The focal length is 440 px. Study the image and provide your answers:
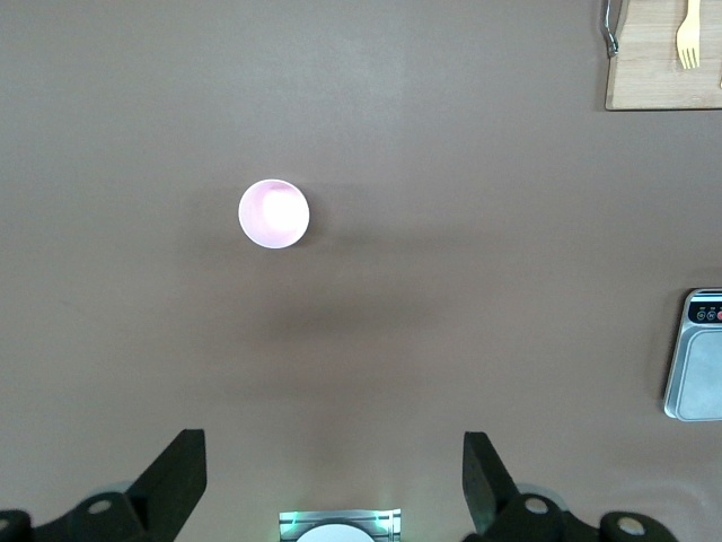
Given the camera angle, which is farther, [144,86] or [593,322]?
[593,322]

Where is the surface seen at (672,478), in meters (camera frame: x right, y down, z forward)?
(0.499, 0.327, 0.702)

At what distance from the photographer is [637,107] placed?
535 mm

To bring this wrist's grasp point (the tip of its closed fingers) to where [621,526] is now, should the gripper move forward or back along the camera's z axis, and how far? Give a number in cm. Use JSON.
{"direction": "back", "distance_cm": 6.9}

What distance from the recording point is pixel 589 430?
669 mm

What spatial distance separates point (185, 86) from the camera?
510 mm

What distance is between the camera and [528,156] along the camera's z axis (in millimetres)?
550

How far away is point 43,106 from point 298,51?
1.005 ft

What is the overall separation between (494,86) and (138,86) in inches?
16.63

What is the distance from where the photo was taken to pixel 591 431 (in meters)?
0.670

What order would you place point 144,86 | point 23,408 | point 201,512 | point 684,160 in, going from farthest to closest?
point 201,512 > point 23,408 > point 684,160 > point 144,86

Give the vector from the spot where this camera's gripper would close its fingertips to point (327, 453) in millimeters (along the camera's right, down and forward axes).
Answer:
(-45, 206, 495)

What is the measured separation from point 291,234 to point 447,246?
0.676 ft

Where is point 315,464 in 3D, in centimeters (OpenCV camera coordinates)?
(-7.5, 28.8, 66.5)

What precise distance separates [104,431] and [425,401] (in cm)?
47.3

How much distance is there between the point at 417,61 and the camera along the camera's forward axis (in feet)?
1.684

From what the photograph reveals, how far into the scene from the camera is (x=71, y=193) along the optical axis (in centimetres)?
53.8

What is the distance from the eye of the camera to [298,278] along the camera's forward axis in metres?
0.582

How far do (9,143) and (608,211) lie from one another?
0.752m

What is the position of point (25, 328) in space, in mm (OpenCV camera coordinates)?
(-457, 70, 584)

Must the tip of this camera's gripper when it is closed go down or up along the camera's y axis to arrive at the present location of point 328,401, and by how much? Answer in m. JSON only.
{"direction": "down", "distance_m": 0.120}

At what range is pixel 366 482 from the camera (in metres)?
0.678

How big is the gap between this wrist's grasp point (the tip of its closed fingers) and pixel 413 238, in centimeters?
43.0

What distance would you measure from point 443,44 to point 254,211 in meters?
0.295

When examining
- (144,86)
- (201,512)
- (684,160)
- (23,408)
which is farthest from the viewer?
(201,512)

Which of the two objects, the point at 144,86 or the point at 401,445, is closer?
the point at 144,86

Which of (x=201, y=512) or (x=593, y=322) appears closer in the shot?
(x=593, y=322)
